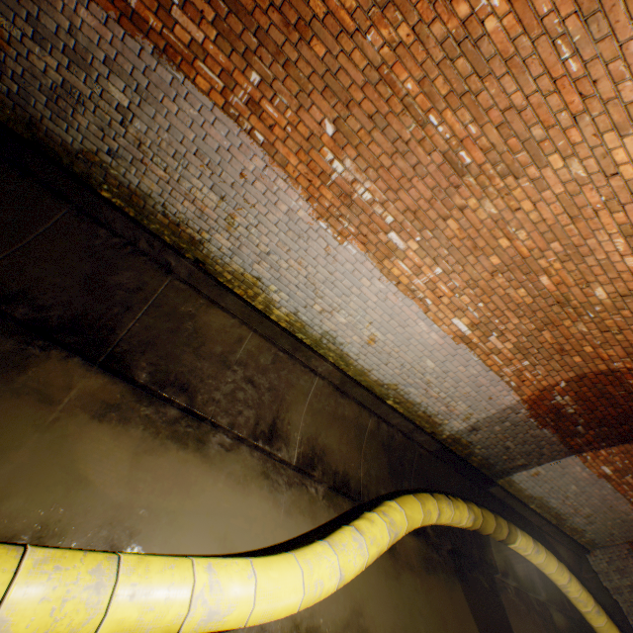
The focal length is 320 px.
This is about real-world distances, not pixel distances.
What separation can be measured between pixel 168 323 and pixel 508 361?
4774mm

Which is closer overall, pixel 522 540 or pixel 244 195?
pixel 244 195

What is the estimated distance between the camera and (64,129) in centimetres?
327

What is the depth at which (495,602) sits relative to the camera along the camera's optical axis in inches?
213

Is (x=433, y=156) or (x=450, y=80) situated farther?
(x=433, y=156)

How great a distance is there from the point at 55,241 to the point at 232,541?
141 inches

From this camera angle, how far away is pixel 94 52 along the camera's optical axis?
2.88 metres

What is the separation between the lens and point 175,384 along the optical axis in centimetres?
352

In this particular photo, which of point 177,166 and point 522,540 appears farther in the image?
point 522,540

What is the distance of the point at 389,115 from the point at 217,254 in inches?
96.8

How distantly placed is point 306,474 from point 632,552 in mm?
9472

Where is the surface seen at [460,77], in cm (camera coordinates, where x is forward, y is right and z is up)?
(250, 113, 188)

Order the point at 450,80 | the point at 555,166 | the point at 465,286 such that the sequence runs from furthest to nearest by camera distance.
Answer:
the point at 465,286 → the point at 555,166 → the point at 450,80

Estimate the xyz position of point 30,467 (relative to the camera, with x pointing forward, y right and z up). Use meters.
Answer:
(2.40, -2.18, -1.15)

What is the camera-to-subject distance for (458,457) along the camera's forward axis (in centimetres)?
615

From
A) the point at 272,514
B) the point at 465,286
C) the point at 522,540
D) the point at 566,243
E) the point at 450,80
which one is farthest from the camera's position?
the point at 522,540

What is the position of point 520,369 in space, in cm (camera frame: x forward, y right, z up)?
(480, 310, -80)

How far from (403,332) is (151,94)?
399 centimetres

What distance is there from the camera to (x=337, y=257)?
3.93m

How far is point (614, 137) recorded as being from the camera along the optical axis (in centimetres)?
231

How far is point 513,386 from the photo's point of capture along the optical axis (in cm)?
503

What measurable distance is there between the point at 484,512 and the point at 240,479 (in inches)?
178

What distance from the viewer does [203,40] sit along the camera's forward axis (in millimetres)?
2766
